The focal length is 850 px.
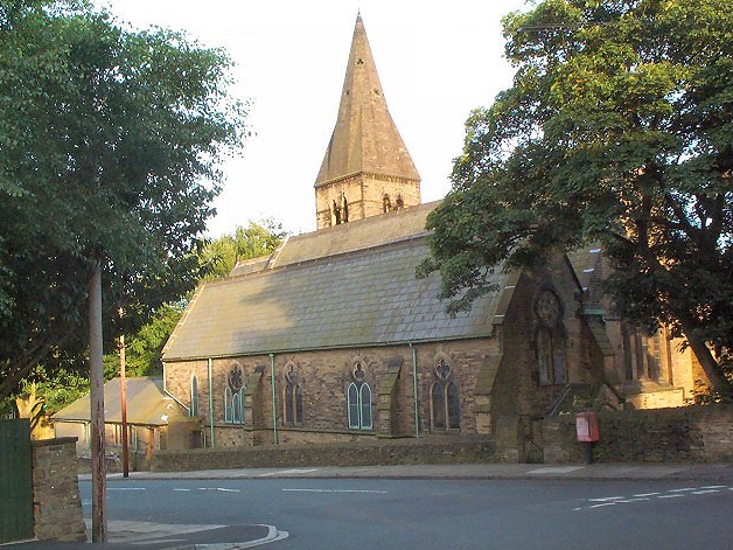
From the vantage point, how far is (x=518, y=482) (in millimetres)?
20412

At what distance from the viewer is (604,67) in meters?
21.0

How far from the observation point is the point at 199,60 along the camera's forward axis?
43.5 feet

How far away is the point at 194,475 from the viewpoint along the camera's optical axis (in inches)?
1356

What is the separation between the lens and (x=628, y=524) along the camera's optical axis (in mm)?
11877

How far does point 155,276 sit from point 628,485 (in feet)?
35.4

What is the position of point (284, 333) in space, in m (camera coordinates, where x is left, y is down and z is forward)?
(4.05, 2.88, 41.79)

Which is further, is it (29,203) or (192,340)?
(192,340)

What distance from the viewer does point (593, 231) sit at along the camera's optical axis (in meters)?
20.3

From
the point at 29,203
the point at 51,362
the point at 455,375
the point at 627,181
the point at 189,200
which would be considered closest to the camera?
the point at 29,203

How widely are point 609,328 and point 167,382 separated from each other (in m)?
25.9

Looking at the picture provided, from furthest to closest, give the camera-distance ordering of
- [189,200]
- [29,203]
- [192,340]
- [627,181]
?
[192,340], [627,181], [189,200], [29,203]

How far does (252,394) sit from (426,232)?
47.3 ft

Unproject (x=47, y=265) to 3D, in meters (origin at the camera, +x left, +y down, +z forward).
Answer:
(5.07, -0.15, 13.48)

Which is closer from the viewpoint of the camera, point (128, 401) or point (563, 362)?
point (563, 362)

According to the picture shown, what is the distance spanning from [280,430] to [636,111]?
2581 cm

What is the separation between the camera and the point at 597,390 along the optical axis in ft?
110

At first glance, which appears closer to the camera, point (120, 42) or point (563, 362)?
point (120, 42)

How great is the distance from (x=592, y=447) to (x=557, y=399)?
33.1 feet

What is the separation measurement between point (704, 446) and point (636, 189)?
6.39 meters

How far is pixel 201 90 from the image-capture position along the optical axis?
13.6 metres

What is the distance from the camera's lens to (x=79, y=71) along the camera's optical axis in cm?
1197

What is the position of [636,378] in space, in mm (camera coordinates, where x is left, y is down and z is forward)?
(-12340, 4745, 38712)
